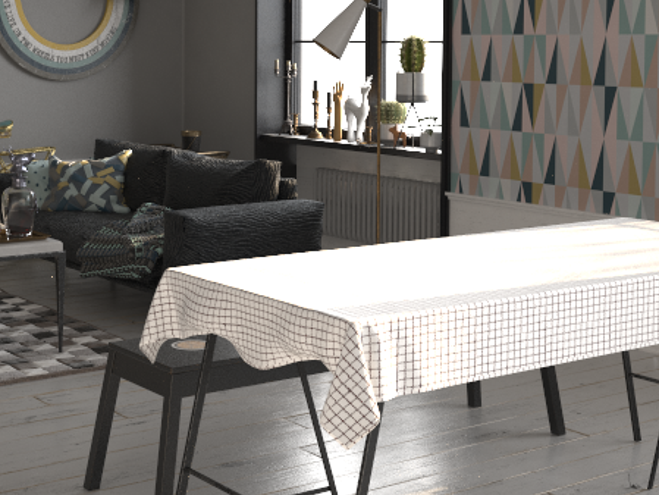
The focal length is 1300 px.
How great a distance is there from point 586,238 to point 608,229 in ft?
0.76

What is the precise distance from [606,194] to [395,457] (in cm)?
220

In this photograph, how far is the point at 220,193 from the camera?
6682mm

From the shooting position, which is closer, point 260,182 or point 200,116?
point 260,182

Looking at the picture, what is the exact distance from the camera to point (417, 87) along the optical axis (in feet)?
23.3

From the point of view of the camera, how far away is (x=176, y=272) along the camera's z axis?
342cm

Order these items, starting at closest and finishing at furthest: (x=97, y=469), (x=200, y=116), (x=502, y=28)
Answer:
(x=97, y=469) → (x=502, y=28) → (x=200, y=116)

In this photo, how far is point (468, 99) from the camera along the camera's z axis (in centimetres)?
681

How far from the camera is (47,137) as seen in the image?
8.51m

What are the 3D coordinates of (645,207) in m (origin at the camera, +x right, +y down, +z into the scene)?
(1.43, -0.18, 5.97)

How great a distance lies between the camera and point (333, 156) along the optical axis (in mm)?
8238

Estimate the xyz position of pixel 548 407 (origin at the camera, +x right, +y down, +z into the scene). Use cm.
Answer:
(77, 56, 474)

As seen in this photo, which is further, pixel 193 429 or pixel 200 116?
pixel 200 116

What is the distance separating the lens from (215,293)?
10.7ft

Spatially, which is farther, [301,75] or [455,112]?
[301,75]

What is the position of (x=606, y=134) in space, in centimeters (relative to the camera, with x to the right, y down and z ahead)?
(130, -53, 610)

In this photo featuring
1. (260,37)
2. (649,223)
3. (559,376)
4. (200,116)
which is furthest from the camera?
(200,116)

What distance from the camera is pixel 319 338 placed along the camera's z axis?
116 inches

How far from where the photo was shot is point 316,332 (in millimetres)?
2945

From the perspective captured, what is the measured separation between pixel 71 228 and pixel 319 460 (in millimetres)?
3034

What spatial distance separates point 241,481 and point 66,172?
3.66 meters

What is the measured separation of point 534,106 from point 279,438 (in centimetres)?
255

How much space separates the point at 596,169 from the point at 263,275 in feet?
10.4
